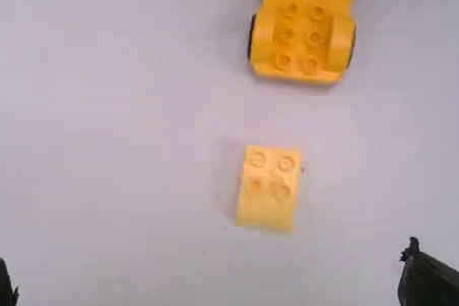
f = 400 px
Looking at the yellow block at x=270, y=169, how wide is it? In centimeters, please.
3.1 centimeters
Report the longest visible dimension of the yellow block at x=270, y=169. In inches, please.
1.7 inches
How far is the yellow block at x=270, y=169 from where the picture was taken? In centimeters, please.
22.6 centimeters
